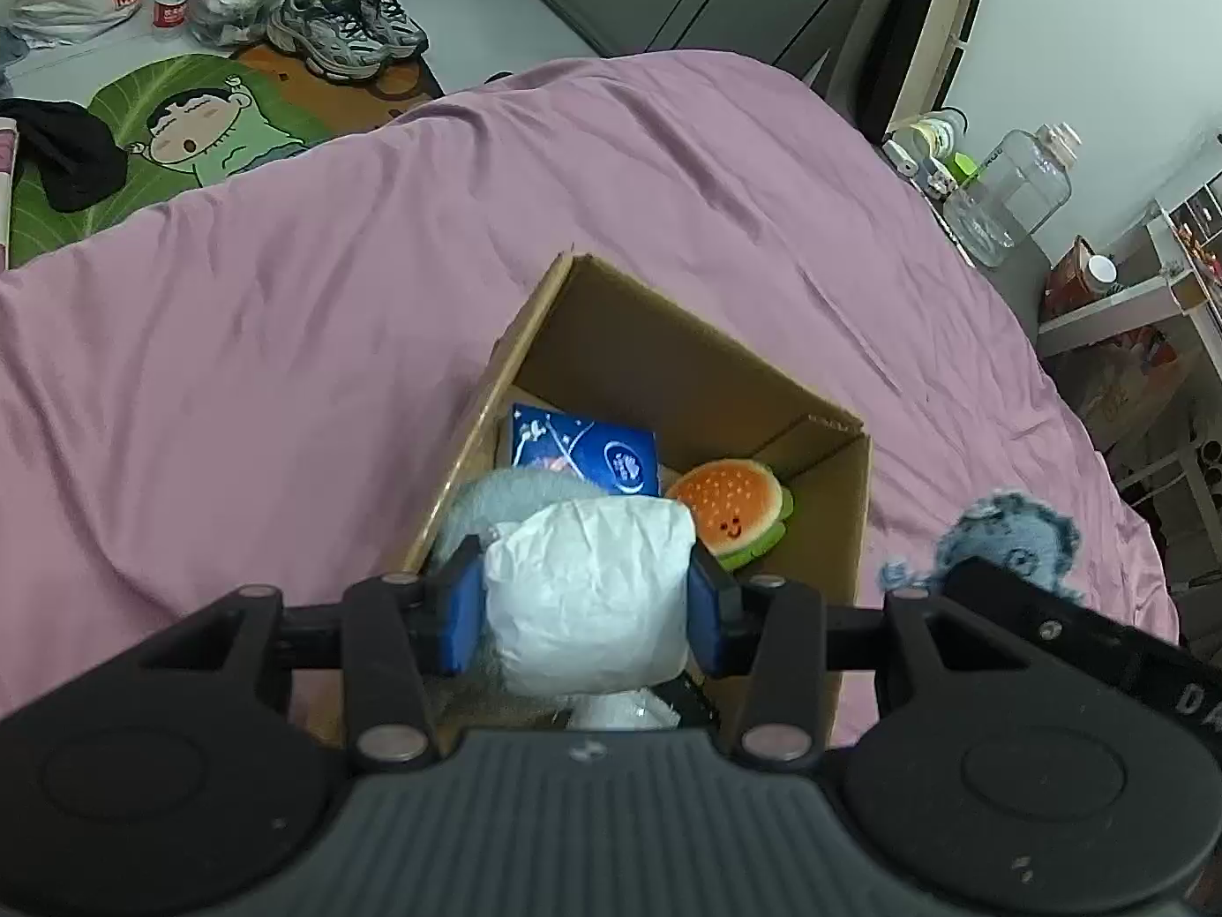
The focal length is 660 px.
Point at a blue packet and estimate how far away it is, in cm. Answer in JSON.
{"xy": [584, 455], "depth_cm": 28.3}
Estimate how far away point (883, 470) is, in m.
0.39
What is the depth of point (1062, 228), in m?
0.91
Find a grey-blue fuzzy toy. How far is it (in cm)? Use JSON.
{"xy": [505, 499], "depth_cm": 20.7}
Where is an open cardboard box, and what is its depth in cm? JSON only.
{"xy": [769, 389], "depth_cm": 27.2}
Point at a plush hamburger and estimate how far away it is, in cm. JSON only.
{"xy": [734, 513], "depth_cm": 28.1}
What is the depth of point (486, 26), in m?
1.27
